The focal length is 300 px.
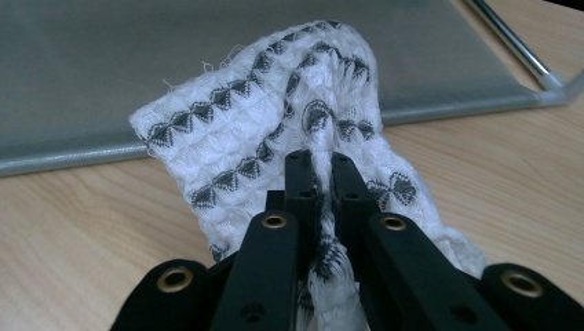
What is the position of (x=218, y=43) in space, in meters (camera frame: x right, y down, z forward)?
(-0.061, -0.102, 0.249)

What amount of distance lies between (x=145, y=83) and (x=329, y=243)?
20.1 centimetres

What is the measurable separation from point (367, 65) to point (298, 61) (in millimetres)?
34

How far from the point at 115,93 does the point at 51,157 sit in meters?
0.061

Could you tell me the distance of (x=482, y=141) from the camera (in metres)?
0.205

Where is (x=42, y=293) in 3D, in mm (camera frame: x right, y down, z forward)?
(-120, 62, 143)

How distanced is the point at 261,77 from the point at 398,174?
72 millimetres

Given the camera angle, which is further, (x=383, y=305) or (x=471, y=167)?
(x=471, y=167)

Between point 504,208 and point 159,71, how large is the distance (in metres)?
0.255

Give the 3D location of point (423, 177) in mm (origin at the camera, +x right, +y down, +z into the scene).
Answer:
(83, 8, 188)

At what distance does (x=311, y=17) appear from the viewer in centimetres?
27.6

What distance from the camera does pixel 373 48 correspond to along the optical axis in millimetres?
255

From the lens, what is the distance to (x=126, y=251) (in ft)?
0.509

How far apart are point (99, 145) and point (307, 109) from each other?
0.485 feet

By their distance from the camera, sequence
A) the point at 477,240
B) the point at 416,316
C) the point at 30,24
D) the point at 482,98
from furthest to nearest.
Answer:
the point at 30,24, the point at 482,98, the point at 477,240, the point at 416,316

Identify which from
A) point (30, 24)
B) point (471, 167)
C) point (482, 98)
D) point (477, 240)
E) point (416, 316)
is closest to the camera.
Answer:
point (416, 316)

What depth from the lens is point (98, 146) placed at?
18.9cm

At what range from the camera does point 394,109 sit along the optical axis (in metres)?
0.217

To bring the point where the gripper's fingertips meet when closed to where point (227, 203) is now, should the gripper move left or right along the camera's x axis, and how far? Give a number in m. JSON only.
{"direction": "left", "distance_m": 0.033}

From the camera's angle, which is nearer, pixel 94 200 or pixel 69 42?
pixel 94 200

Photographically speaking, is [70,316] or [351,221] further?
[70,316]

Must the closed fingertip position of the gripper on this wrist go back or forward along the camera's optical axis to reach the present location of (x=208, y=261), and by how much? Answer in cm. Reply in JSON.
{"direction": "forward", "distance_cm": 4.2}

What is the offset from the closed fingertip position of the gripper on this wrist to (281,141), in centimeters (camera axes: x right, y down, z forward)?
(-1.3, -1.6, 1.2)

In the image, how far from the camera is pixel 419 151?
0.651 ft

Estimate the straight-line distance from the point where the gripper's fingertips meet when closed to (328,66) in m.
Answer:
0.051

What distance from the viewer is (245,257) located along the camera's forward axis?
0.199ft

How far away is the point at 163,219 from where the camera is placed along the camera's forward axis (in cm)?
16.5
